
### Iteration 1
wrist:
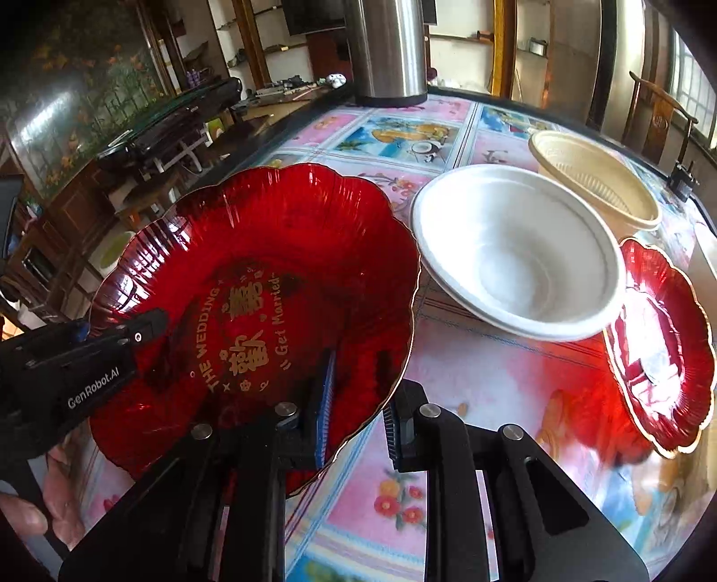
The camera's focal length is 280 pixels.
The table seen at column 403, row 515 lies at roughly ten centimetres from the camera.
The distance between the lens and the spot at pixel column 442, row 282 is eleven centimetres.
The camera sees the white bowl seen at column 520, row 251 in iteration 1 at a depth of seventeen centimetres.
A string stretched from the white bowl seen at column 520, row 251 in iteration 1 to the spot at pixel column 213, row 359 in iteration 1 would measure twenty-one centimetres.

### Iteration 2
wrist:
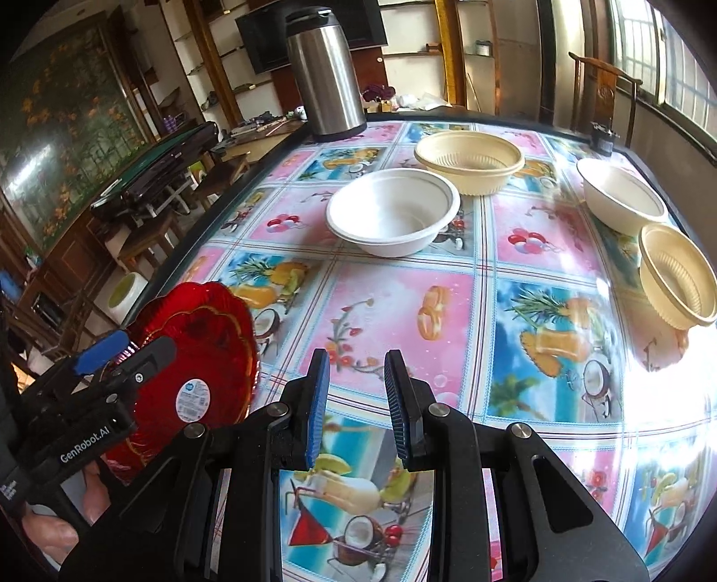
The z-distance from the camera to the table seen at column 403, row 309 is twenty-three centimetres.

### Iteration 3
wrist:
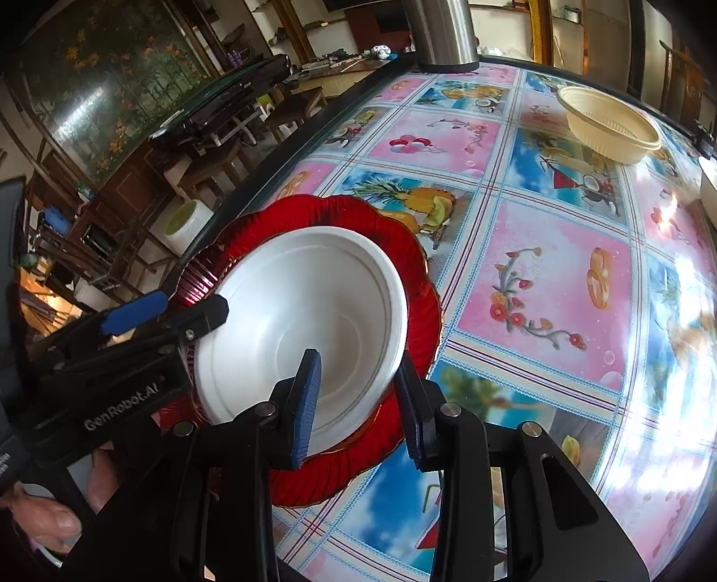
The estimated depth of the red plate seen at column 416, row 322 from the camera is thirteen centimetres.
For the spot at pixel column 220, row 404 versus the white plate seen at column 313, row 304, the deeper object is the white plate seen at column 313, row 304.
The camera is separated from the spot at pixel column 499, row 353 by fifteen centimetres.

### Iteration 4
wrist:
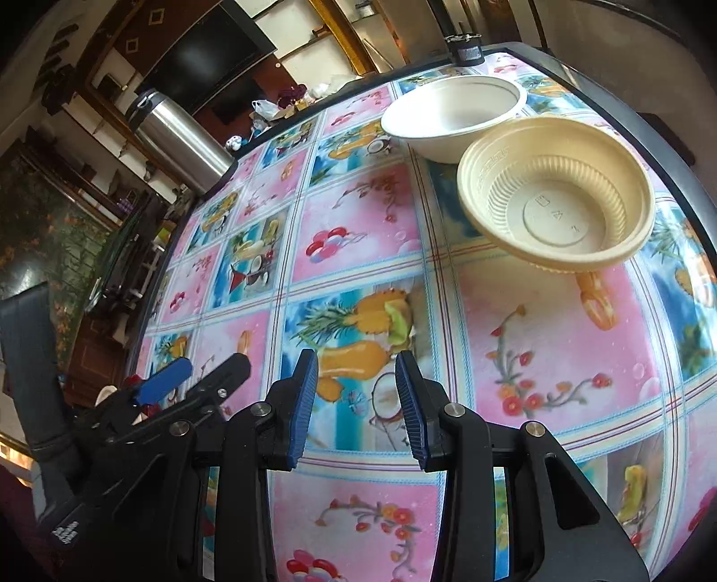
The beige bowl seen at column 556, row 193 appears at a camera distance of seventeen centimetres.

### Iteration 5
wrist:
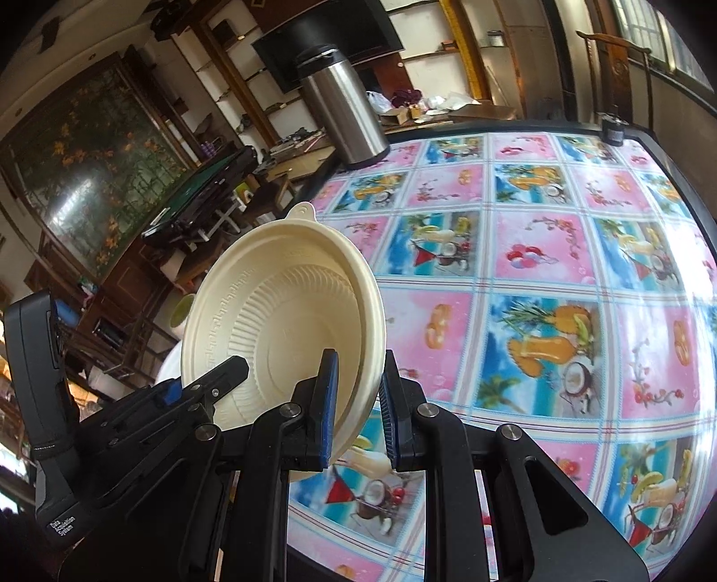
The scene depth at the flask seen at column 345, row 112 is fifty centimetres.
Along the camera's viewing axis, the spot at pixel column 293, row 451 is seven centimetres out.
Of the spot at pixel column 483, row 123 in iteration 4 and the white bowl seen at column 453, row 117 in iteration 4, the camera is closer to the spot at pixel column 483, row 123 in iteration 4.
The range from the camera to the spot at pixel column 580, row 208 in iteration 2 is twenty-six centimetres.
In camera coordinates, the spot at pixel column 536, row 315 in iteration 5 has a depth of twenty-four centimetres.
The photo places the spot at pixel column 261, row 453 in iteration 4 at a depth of six centimetres.
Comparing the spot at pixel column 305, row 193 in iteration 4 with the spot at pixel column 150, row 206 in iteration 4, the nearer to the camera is the spot at pixel column 305, row 193 in iteration 4.
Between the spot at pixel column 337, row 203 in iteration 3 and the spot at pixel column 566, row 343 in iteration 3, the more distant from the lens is the spot at pixel column 337, row 203 in iteration 3.
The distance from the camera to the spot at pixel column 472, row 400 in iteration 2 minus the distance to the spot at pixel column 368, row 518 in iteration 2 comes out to four centimetres.
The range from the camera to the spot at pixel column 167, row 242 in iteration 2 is one hundred nineteen centimetres.
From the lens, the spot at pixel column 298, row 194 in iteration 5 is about sixty-three centimetres away.
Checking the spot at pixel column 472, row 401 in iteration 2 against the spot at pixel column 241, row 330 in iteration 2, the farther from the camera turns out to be the spot at pixel column 241, row 330 in iteration 2.
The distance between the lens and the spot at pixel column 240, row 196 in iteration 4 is forty-four centimetres.
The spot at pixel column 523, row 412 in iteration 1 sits eleven centimetres from the camera.
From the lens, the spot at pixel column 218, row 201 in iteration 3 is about one hundred fifty-one centimetres away.
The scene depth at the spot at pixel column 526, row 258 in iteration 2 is twenty-three centimetres.
